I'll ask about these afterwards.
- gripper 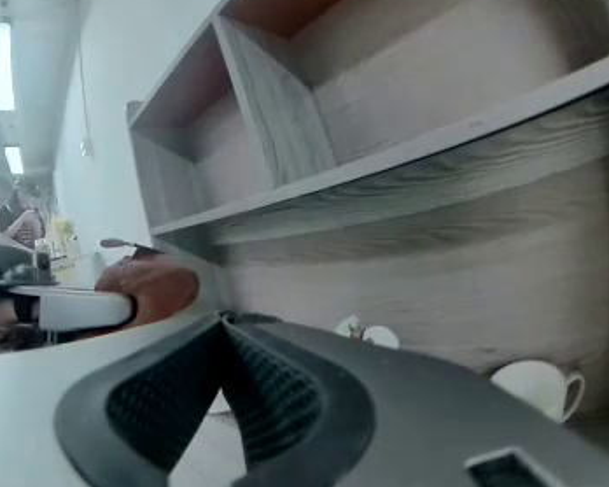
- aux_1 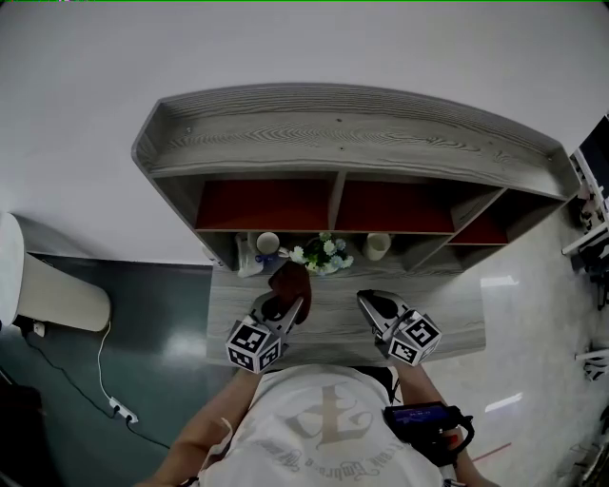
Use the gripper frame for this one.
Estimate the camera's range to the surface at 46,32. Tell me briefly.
96 cm, roughly.
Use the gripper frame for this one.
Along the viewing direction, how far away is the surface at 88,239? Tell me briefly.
Around 150 cm.
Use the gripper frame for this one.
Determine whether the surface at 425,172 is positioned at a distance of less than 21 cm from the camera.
no
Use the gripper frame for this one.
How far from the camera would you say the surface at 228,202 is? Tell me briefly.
47 cm from the camera.
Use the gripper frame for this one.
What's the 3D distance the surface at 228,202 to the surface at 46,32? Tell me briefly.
243 cm
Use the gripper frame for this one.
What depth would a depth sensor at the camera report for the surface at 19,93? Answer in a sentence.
Its depth is about 133 cm.
